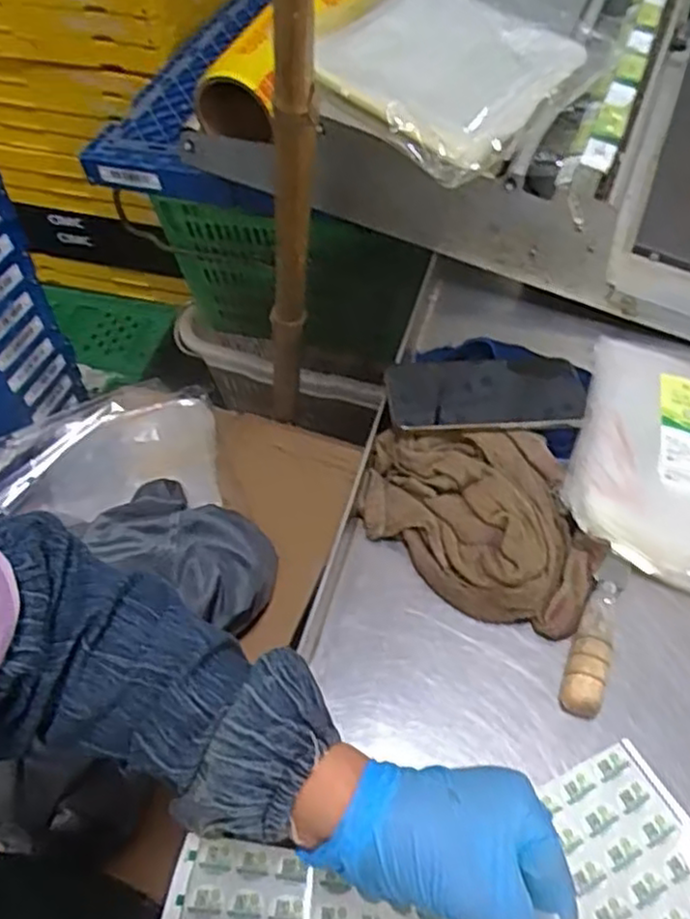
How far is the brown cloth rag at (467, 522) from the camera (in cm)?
53.1
